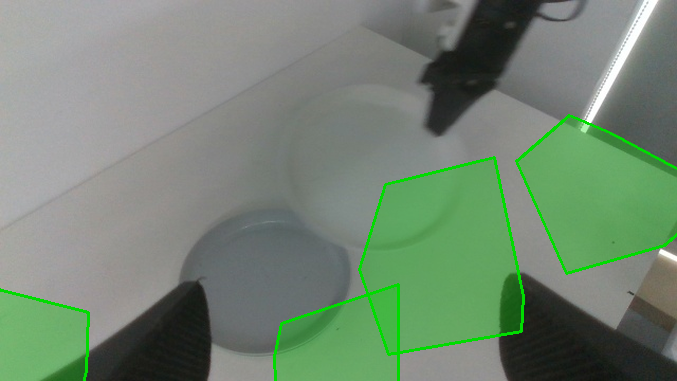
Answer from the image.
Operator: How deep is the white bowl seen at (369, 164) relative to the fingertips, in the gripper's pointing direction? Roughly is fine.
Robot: About 15 inches.
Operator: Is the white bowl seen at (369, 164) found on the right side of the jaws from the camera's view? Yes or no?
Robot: Yes.
